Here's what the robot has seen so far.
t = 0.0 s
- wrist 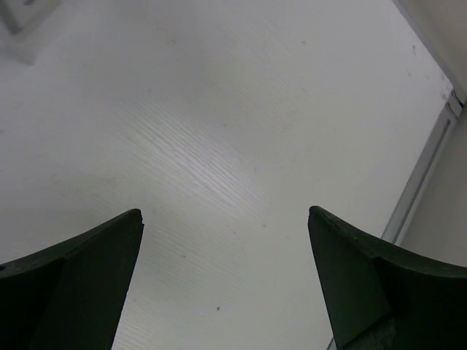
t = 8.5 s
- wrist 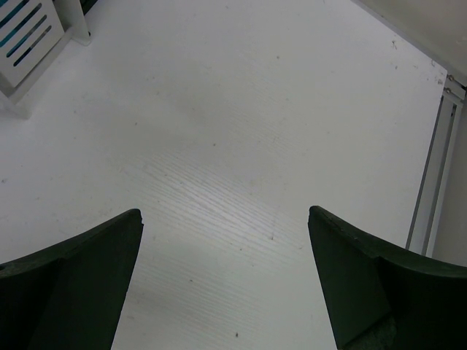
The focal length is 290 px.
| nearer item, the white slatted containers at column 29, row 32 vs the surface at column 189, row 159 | the white slatted containers at column 29, row 32 |
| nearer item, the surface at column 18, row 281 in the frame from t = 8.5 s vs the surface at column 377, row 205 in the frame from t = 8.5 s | the surface at column 18, row 281 in the frame from t = 8.5 s |
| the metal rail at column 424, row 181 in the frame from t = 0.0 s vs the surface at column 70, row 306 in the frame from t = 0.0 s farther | the metal rail at column 424, row 181 in the frame from t = 0.0 s |
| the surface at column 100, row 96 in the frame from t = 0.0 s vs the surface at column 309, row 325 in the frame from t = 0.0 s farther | the surface at column 309, row 325 in the frame from t = 0.0 s |
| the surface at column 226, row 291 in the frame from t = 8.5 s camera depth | 0.298 meters |
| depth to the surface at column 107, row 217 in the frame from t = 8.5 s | 0.280 meters |
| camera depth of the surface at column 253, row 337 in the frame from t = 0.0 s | 0.336 meters |
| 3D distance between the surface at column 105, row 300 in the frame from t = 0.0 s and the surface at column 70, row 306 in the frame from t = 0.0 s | 0.023 meters |
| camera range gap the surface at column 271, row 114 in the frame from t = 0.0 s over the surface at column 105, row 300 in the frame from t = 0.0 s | 0.238 meters |
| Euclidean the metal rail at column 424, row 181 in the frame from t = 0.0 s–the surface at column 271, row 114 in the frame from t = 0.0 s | 0.317 meters |
